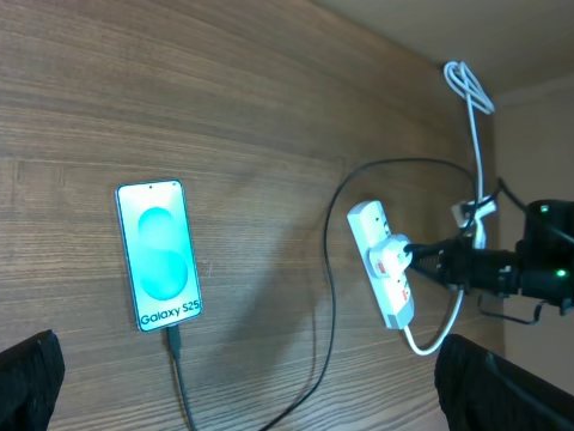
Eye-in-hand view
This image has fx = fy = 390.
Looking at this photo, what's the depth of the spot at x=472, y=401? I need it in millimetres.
85 mm

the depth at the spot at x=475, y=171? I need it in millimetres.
850 mm

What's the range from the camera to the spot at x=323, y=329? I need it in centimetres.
52.8 cm

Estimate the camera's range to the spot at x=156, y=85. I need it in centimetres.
39.3 cm

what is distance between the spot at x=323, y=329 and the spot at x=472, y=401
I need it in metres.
0.458 m

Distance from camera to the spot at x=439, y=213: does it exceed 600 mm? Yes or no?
yes

